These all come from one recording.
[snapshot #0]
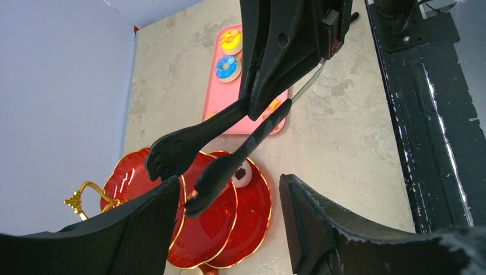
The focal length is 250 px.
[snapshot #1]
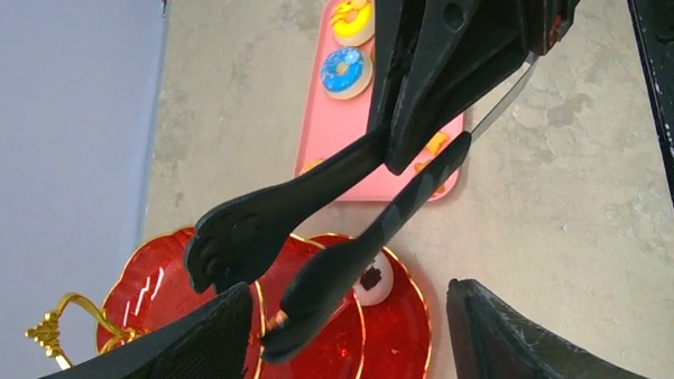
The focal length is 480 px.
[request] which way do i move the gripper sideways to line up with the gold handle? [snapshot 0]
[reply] Left.
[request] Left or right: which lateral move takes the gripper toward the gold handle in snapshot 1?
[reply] Left.
